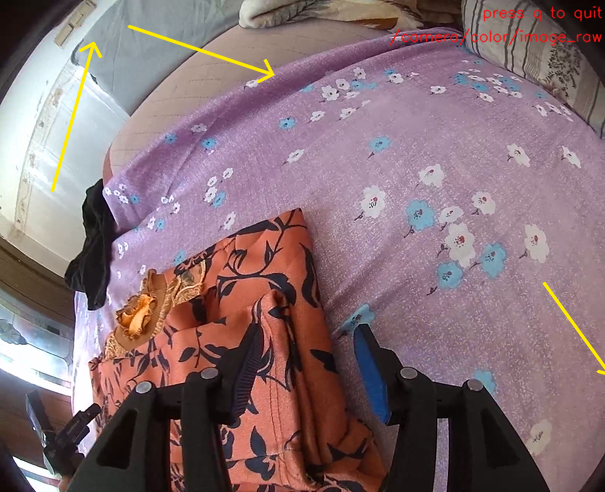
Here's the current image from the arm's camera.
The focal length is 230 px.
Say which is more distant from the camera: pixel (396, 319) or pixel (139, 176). pixel (139, 176)
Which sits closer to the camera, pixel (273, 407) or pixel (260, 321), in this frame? pixel (273, 407)
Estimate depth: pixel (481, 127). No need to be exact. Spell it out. fourteen centimetres
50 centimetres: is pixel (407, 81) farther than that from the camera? no
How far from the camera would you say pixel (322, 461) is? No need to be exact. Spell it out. eight centimetres
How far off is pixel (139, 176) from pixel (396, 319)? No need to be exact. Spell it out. forty-nine centimetres
